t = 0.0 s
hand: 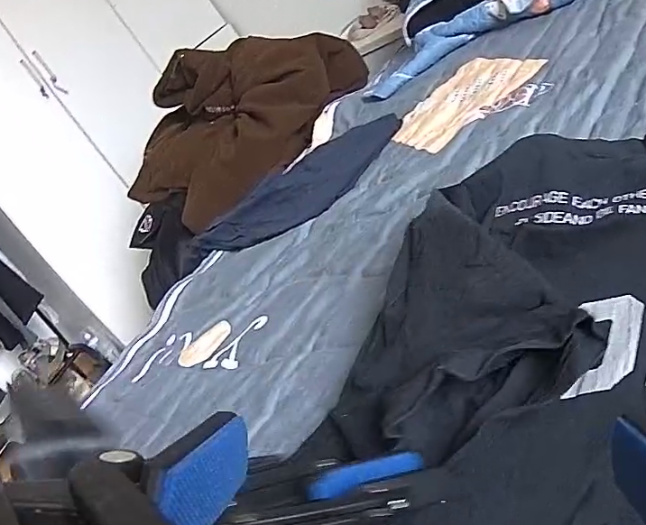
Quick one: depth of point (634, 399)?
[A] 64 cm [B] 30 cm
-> B
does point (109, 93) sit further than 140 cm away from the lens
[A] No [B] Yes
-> B
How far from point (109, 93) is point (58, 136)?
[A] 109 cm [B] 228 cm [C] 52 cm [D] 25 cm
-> D
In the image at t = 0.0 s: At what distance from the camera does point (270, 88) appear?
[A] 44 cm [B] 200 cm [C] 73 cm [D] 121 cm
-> D
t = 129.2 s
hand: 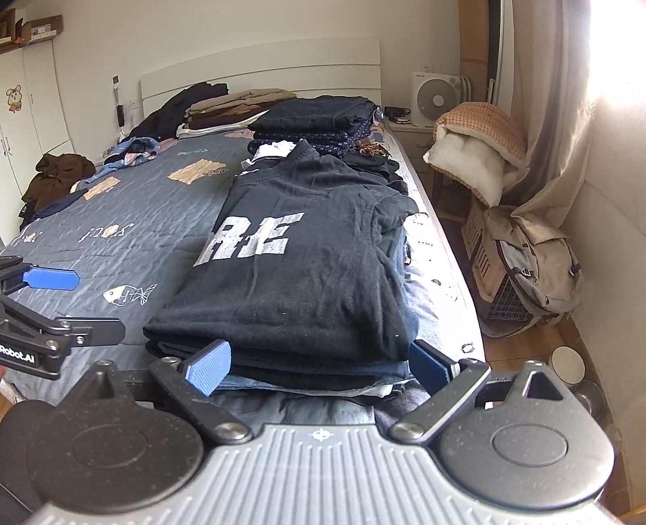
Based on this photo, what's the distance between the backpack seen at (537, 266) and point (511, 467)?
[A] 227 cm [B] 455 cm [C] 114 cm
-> C
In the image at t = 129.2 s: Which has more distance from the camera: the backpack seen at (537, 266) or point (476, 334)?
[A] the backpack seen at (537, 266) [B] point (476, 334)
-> A
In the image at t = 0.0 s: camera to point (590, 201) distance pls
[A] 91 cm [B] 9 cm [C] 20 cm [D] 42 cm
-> D
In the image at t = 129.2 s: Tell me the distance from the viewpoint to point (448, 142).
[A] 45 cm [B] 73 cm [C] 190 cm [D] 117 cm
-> D
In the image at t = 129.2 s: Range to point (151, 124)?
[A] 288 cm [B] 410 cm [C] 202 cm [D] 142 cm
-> D
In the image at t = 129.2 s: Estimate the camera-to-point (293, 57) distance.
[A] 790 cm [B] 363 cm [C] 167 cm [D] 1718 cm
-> C
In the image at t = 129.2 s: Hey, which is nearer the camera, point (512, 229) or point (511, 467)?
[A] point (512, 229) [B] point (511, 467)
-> B
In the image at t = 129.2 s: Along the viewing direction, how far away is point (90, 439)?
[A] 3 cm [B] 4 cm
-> B
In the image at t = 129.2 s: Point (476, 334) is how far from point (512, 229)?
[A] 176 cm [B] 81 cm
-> B
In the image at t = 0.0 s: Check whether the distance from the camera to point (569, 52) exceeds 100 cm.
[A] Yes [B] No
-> B
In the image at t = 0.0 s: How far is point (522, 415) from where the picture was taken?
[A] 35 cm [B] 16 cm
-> A
